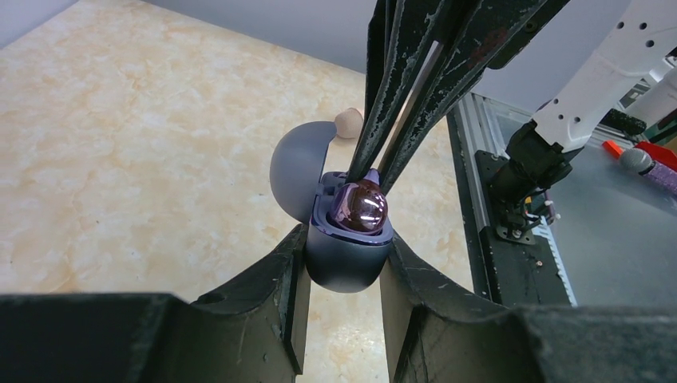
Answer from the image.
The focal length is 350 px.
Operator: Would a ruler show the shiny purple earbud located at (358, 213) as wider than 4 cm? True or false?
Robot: False.
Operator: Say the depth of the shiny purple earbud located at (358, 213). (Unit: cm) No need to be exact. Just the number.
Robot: 10
